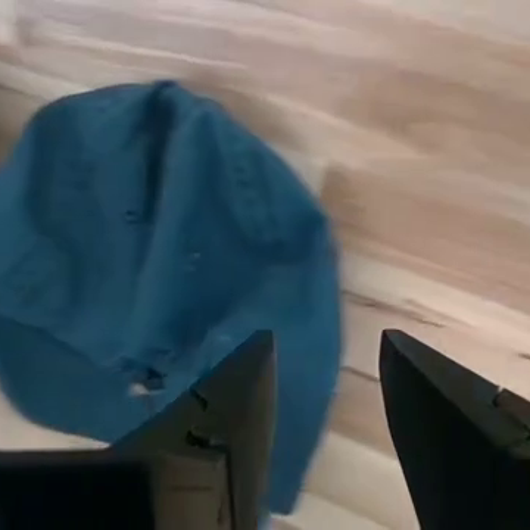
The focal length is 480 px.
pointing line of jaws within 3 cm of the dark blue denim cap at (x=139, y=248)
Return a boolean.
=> false
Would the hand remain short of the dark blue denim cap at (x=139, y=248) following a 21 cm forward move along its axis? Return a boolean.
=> false
